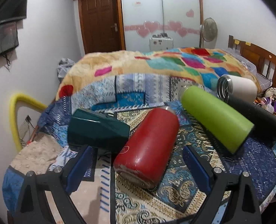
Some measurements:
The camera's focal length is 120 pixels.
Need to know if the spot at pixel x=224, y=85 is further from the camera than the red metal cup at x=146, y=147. Yes
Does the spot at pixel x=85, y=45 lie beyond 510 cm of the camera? No
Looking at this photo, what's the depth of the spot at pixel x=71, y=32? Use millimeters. 1595
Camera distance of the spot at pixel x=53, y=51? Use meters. 1.146
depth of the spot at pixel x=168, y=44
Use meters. 1.438
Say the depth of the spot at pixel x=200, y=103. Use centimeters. 19.3
